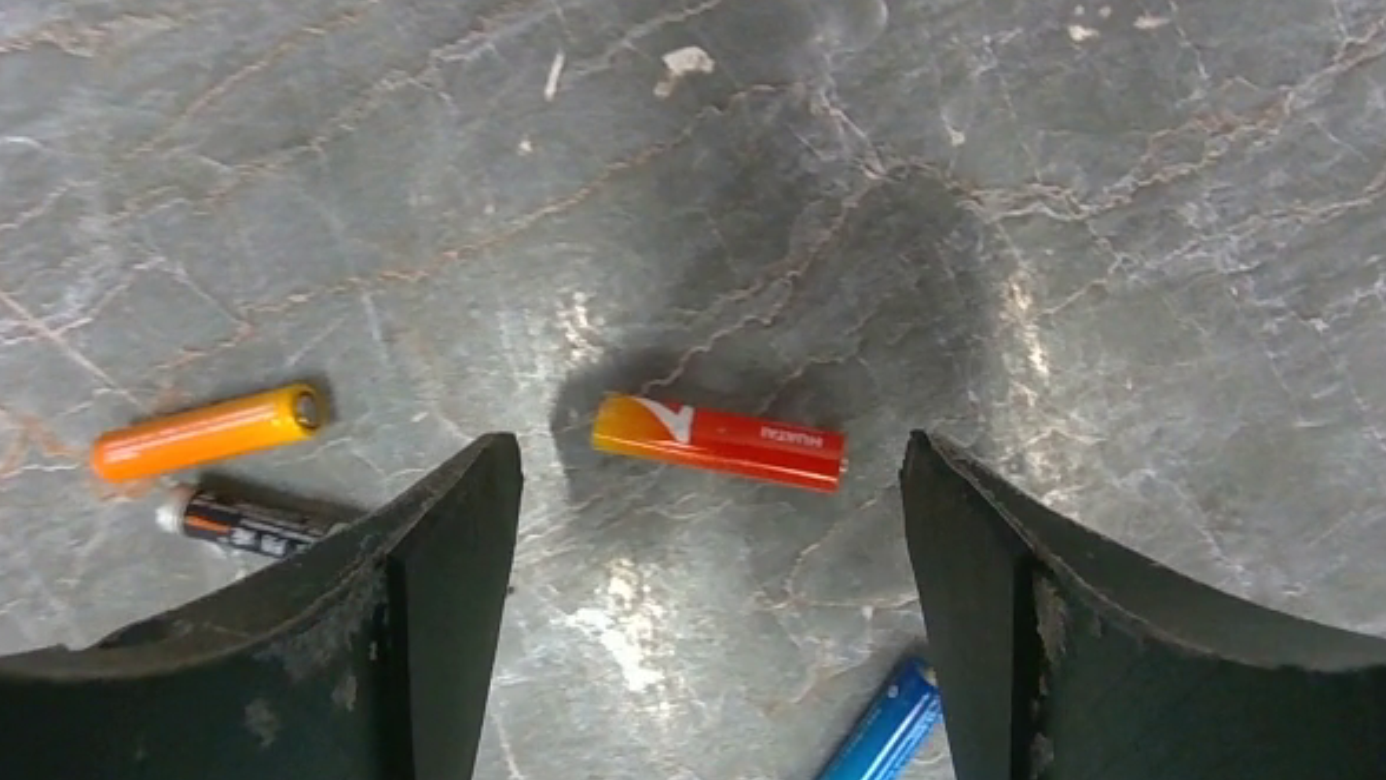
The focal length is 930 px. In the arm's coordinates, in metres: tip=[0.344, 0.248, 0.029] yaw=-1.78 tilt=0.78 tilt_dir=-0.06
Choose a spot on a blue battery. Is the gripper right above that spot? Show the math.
Blue battery: at (901, 717)
Going straight down, the gripper lands at: (714, 450)
Offset right in the picture ≈ 0.032 m
Offset up in the picture ≈ -0.047 m
Picture right, in the arm's axes = (cos(yaw), sin(yaw)) = (cos(-1.78), sin(-1.78)) = (-0.208, -0.978)
Picture up, in the arm's axes = (-sin(yaw), cos(yaw)) = (0.978, -0.208)
Move = offset right · picture right + offset up · picture up = 0.032 · (-0.208, -0.978) + (-0.047) · (0.978, -0.208) = (-0.053, -0.022) m
Goal = tip + move = (0.344, 0.248) + (-0.053, -0.022) = (0.291, 0.226) m
Distance to move = √((-0.053)² + (-0.022)²) = 0.057 m
Lined up (within 0.02 m)? 0.057 ≥ 0.02, so no
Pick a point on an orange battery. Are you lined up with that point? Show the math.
Orange battery: at (635, 427)
Going straight down, the gripper lands at: (714, 450)
Offset right in the picture ≈ -0.014 m
Offset up in the picture ≈ 0.003 m
Picture right, in the arm's axes = (cos(yaw), sin(yaw)) = (cos(-1.78), sin(-1.78)) = (-0.208, -0.978)
Picture up, in the arm's axes = (-sin(yaw), cos(yaw)) = (0.978, -0.208)
Move = offset right · picture right + offset up · picture up = -0.014 · (-0.208, -0.978) + 0.003 · (0.978, -0.208) = (0.006, 0.013) m
Goal = tip + move = (0.344, 0.248) + (0.006, 0.013) = (0.350, 0.261) m
Distance to move = √(0.006² + 0.013²) = 0.014 m
Lined up (within 0.02 m)? 0.014 < 0.02, so yes
